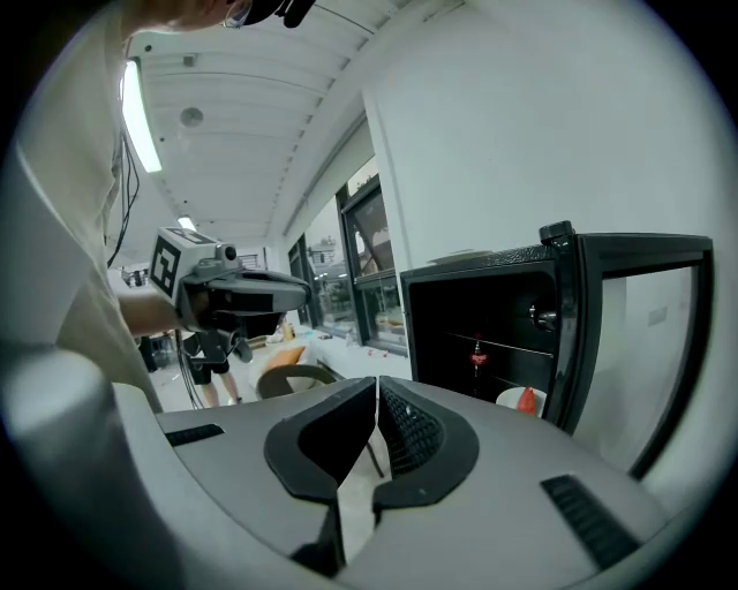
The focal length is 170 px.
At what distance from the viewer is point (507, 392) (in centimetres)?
36.2

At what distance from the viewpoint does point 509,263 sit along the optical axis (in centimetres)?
19.6

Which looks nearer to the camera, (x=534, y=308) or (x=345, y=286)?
(x=534, y=308)

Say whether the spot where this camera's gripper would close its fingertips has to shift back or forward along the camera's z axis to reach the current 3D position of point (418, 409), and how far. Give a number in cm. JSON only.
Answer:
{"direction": "back", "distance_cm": 3.4}

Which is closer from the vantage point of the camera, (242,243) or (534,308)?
(534,308)

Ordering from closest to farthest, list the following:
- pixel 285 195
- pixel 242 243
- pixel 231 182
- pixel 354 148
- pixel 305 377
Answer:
pixel 305 377 < pixel 354 148 < pixel 231 182 < pixel 285 195 < pixel 242 243

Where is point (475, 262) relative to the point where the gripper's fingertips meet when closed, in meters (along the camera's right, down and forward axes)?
(0.154, -0.102, 0.136)

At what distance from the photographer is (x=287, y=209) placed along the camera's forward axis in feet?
8.768

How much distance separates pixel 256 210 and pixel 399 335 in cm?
330.1

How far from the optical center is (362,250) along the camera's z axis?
165.2 cm

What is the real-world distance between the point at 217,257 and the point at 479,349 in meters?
0.615

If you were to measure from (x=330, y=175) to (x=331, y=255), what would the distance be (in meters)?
0.930

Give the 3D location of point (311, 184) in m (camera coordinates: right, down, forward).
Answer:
(-0.887, -1.463, 2.029)

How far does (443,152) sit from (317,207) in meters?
1.812

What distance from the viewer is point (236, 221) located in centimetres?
275.8

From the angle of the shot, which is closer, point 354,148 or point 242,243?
point 354,148

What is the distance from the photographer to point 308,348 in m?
1.837

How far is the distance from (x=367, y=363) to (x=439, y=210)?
122.5 cm

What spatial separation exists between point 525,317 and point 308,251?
9.355 ft

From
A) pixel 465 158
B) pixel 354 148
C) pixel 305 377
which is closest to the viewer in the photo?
pixel 465 158

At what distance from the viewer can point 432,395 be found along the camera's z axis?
81 millimetres

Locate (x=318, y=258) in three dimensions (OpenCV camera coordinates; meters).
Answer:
(-0.860, -0.515, 2.422)

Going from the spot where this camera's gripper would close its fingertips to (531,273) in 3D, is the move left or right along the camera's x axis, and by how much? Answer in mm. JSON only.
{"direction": "right", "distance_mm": 194}

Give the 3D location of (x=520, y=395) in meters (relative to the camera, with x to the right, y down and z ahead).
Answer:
(0.358, 0.256, 0.329)

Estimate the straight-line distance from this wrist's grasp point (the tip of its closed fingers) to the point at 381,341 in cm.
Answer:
163.4

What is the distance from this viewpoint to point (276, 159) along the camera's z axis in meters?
1.717

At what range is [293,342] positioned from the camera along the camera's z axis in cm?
209.5
